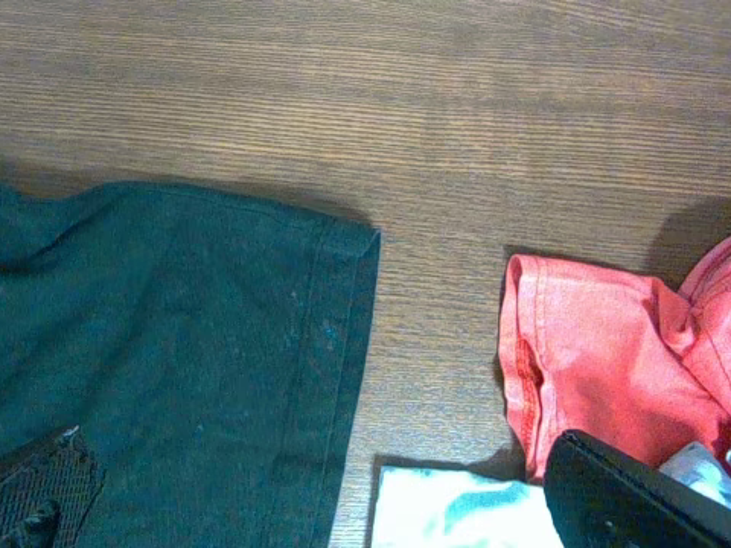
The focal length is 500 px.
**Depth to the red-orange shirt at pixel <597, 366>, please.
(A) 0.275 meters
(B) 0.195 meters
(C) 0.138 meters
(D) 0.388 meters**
A

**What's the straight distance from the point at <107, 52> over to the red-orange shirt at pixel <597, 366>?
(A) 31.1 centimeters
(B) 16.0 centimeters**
A

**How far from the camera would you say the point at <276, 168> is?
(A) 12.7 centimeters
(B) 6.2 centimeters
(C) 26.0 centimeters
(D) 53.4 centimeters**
C

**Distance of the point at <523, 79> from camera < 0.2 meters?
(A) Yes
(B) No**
B

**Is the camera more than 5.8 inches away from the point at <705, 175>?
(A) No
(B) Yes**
B

